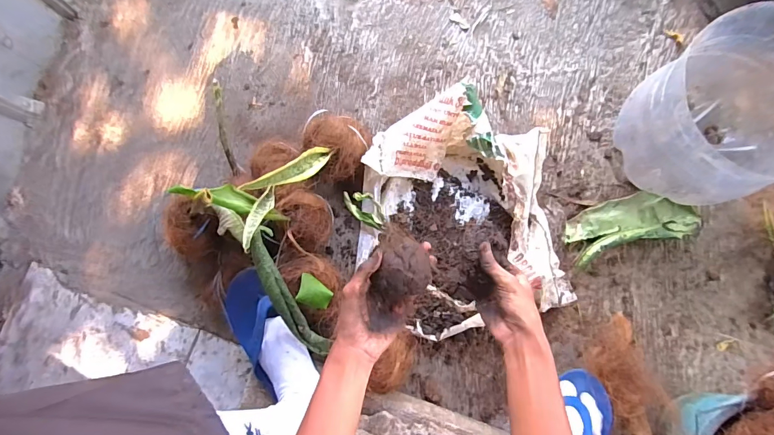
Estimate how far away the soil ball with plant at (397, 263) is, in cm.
51.9
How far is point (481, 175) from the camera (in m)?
0.65
